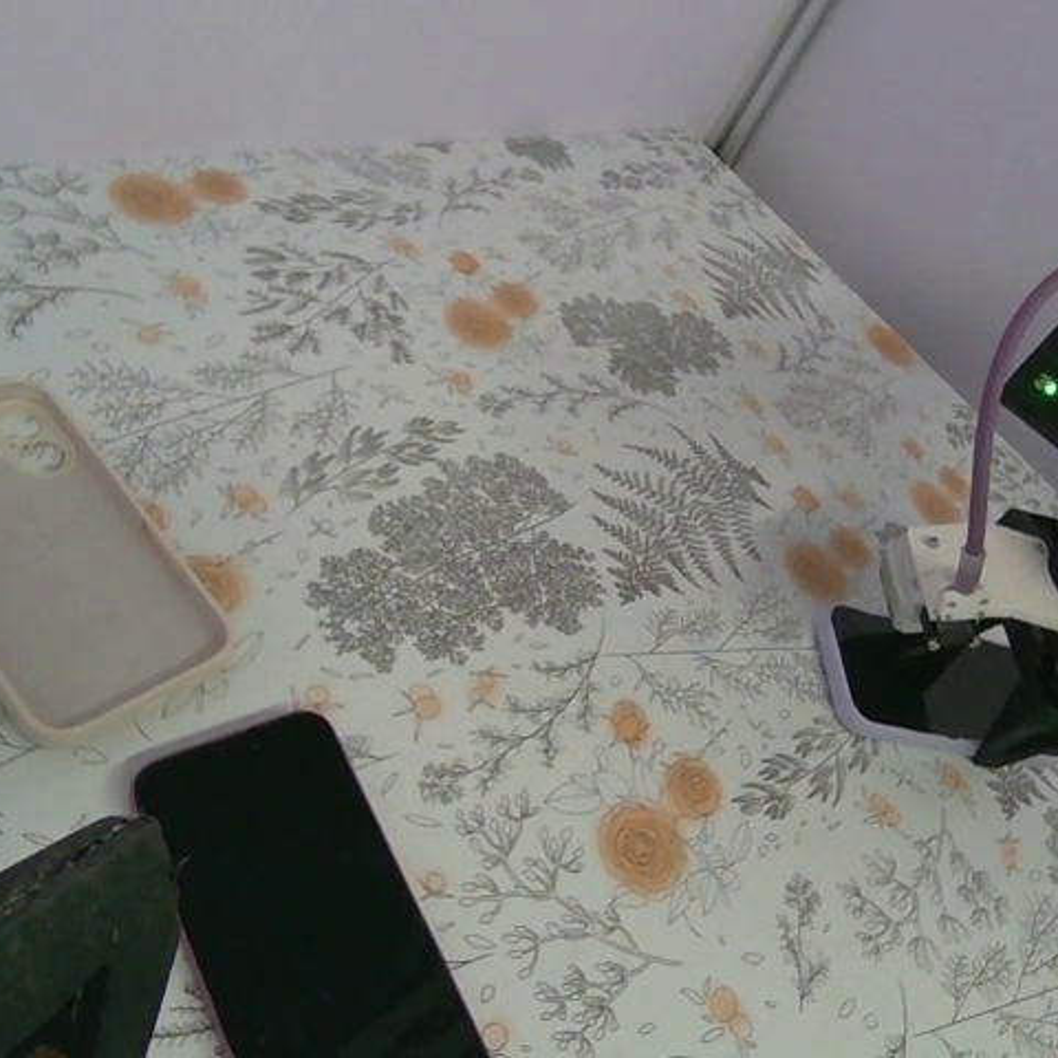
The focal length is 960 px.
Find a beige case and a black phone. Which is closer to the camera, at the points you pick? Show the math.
Beige case: at (76, 607), depth ≈ 34.5 cm
Black phone: at (316, 957), depth ≈ 30.5 cm
Depths: 30.5 < 34.5
Closer to the camera: black phone
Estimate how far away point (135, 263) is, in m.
0.46
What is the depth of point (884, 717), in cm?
47.9
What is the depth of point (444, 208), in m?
0.60
